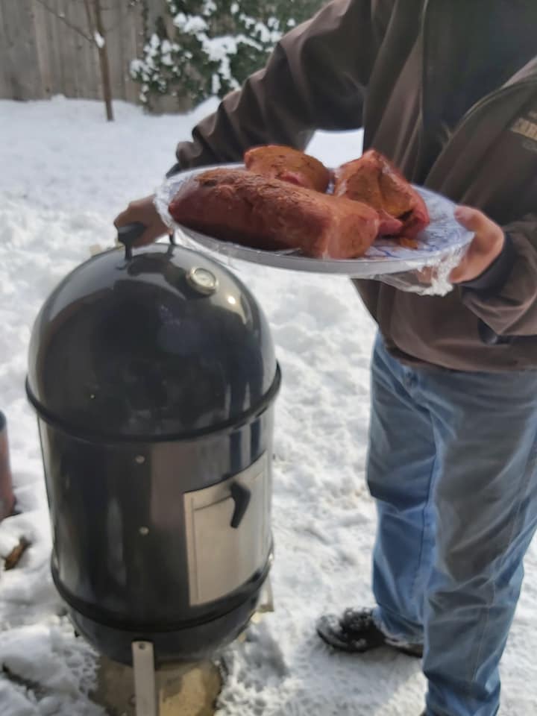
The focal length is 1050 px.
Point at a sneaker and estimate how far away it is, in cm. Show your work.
Pixel: (359, 634)
Endpoints: (317, 623), (422, 650)
Apparent size = √((422 − 317)² + (650 − 623)²) = 108 px
Physical size ≈ 24.9 cm
Depth = focal length × physical size / apparent size = 1050 × 24.9 / 108 = 242.1 cm
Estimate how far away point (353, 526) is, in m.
2.813
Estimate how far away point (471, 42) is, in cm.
172.5
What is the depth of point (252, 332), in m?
1.845
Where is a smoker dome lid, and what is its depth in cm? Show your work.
Pixel: (150, 347)
Endpoints: (29, 353), (271, 342)
Apparent size = √((271 − 29)² + (353 − 342)²) = 242 px
Physical size ≈ 40.6 cm
Depth = focal length × physical size / apparent size = 1050 × 40.6 / 242 = 176.2 cm
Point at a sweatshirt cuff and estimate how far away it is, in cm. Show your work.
Pixel: (495, 271)
Endpoints: (478, 290), (514, 248)
Apparent size = √((514 − 478)² + (290 − 248)²) = 55 px
Physical size ≈ 8.5 cm
Depth = focal length × physical size / apparent size = 1050 × 8.5 / 55 = 162.3 cm
